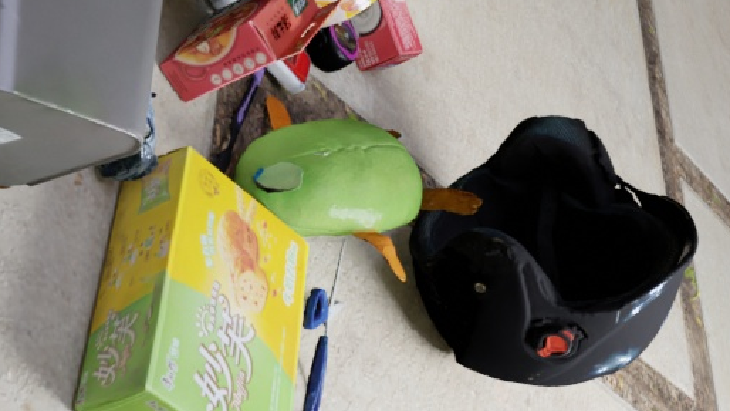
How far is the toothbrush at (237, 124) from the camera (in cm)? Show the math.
Opposite edges: (257, 70), (218, 168)
Physical span across the line of sight ≈ 9.5 cm
Apparent span = sqrt((257 - 218)^2 + (168 - 70)^2) = 105 px
Focal length ≈ 1300 px
Depth = focal length * physical span / apparent span = 1300 * 9.5 / 105 = 117.6 cm
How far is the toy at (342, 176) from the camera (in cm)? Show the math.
Opposite edges: (265, 107), (481, 204)
Physical span across the line of sight ≈ 21.1 cm
Apparent span = sqrt((481 - 265)^2 + (204 - 107)^2) = 237 px
Depth = focal length * physical span / apparent span = 1300 * 21.1 / 237 = 115.7 cm
